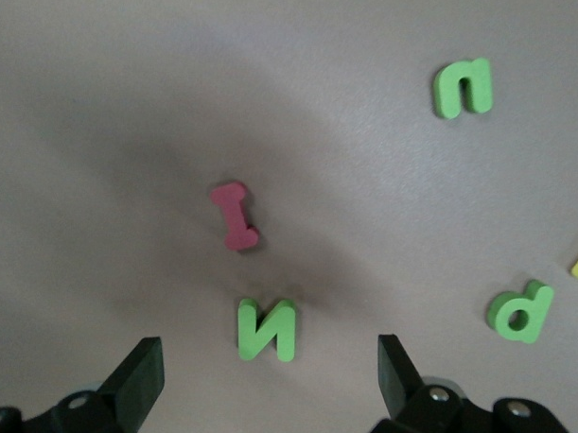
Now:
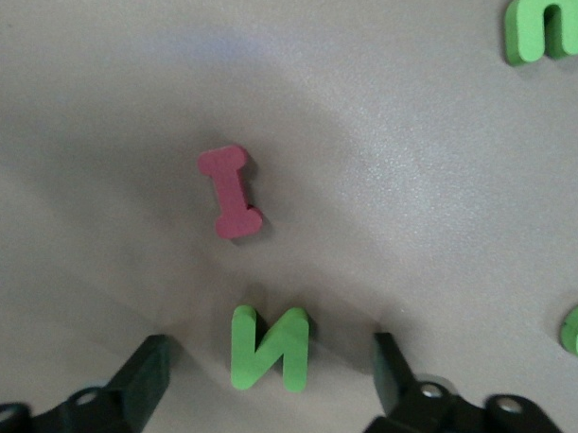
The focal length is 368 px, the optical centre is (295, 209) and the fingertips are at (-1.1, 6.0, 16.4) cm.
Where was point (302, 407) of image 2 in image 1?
[293, 373]
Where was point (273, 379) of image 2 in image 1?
[270, 352]
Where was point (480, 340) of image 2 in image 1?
[426, 322]
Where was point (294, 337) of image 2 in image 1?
[285, 322]
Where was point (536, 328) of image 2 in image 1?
[468, 312]
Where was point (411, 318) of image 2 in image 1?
[374, 306]
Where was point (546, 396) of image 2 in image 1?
[477, 363]
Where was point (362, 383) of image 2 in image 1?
[338, 355]
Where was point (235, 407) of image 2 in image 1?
[241, 373]
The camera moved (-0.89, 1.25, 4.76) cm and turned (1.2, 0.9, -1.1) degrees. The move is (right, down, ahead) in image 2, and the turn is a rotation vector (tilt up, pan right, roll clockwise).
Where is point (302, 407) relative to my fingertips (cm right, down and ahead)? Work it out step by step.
Match in image 1: (293, 373)
Lens distortion: small
With the camera's turn undone = (293, 373) rotated by (-1.2, -0.9, 1.1) degrees = (284, 382)
Parallax in y = 382 - 407 = -25 px
Pixels from centre = 382 - 209 = 173 px
Depth = (focal length * move down - pixels from centre * move ahead) / parallax = (368 * 1.25 - 173 * 4.76) / (-25) = (460 - 823.48) / (-25) = -363.48 / (-25) = 14.5 cm
Right of the camera = (x - centre x) * depth / focal length = (302 - 295) * 14.5 / 368 = 0.3 cm
Down from the camera = (y - centre y) * depth / focal length = (407 - 209) * 14.5 / 368 = 7.8 cm
Offset = (right, down, depth) - fingertips = (0.3, 7.8, 14.5) - (-1.1, 6.0, 16.4) = (1.4, 1.8, -1.9) cm
Between the fingers? maybe
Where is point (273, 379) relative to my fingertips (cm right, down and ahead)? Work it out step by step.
Match in image 1: (270, 352)
Lens distortion: small
With the camera's turn undone = (270, 352) rotated by (-1.2, -0.9, 1.1) degrees = (261, 361)
Parallax in y = 361 - 379 = -18 px
Pixels from centre = 361 - 209 = 152 px
Depth = (focal length * move down - pixels from centre * move ahead) / parallax = (368 * 1.25 - 152 * 4.76) / (-18) = (460 - 723.52) / (-18) = -263.52 / (-18) = 14.6 cm
Right of the camera = (x - centre x) * depth / focal length = (273 - 295) * 14.6 / 368 = -0.9 cm
Down from the camera = (y - centre y) * depth / focal length = (379 - 209) * 14.6 / 368 = 6.7 cm
Offset = (right, down, depth) - fingertips = (-0.9, 6.7, 14.6) - (-1.1, 6.0, 16.4) = (0.2, 0.7, -1.8) cm
Between the fingers? yes
